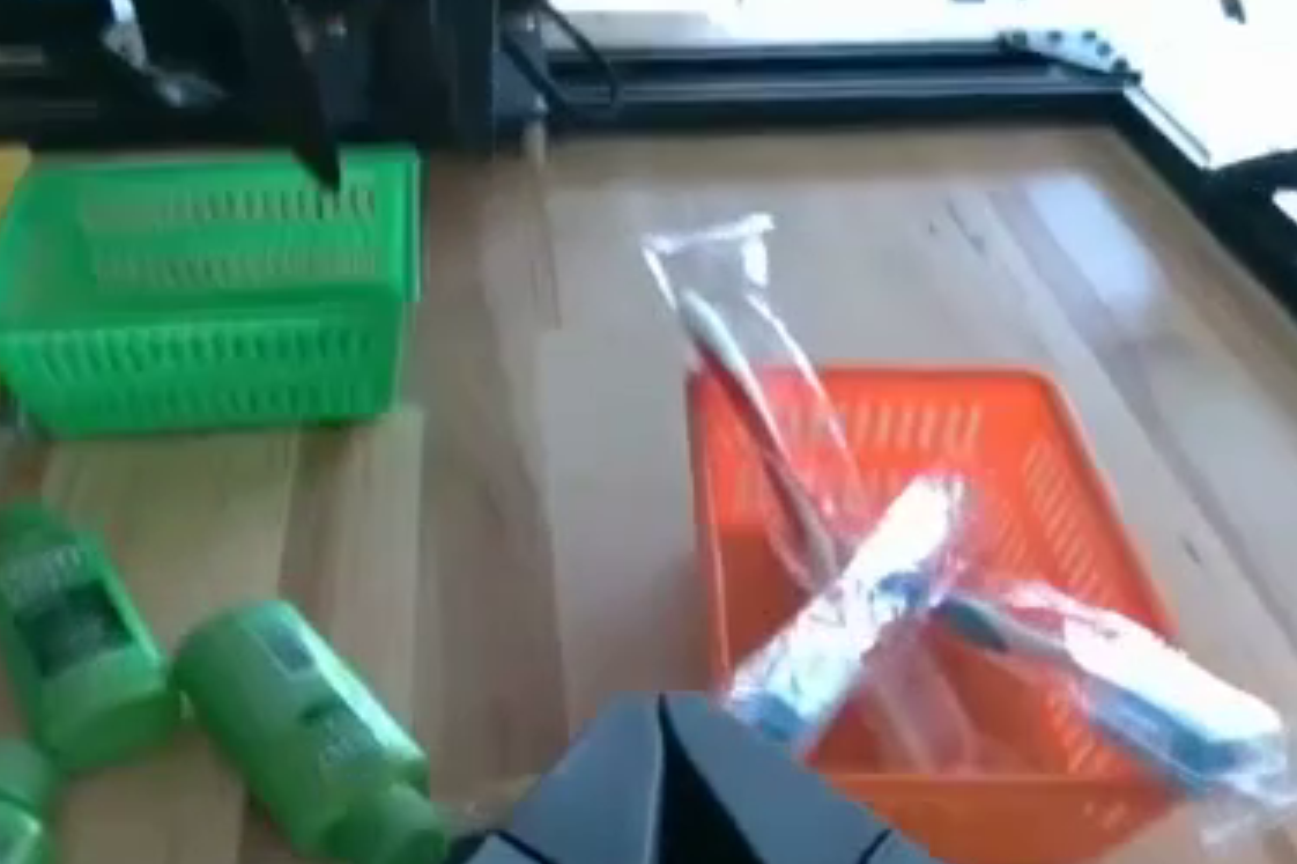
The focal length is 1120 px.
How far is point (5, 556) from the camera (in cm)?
32.7
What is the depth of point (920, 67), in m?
0.61
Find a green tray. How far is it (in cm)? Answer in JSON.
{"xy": [112, 275], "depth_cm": 45.3}
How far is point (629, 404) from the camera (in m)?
0.42
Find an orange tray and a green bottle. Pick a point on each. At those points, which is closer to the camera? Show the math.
Orange tray: pixel (1052, 799), depth ~ 24.3 cm
Green bottle: pixel (81, 657), depth ~ 30.0 cm
Comparison: 24.3 < 30.0
Closer: orange tray
